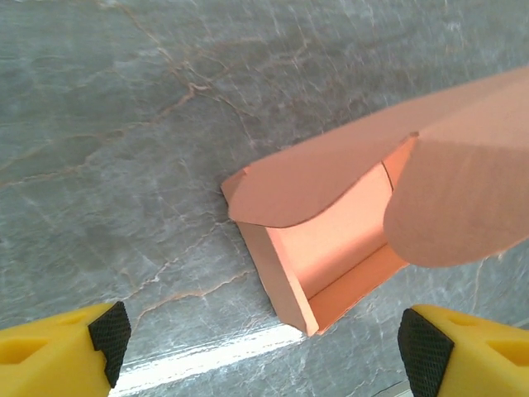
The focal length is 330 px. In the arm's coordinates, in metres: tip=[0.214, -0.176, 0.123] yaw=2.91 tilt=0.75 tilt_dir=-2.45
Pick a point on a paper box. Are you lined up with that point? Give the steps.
Paper box: at (419, 182)
Going straight down, the gripper lands at: (172, 279)
Error right in the picture ≈ 0.029 m
Error up in the picture ≈ 0.037 m
Picture right, in the arm's axes = (cos(yaw), sin(yaw)) = (cos(2.91), sin(2.91)) = (-0.973, 0.230)
Picture up, in the arm's axes = (-sin(yaw), cos(yaw)) = (-0.230, -0.973)
Move = error right × picture right + error up × picture up = 0.029 × (-0.973, 0.230) + 0.037 × (-0.230, -0.973) = (-0.037, -0.029) m
Target = tip + move = (0.214, -0.176) + (-0.037, -0.029) = (0.177, -0.205) m
Length of the move = √((-0.037)² + (-0.029)²) = 0.047 m
Lined up (within 0.02 m)? 0.047 ≥ 0.02, so no
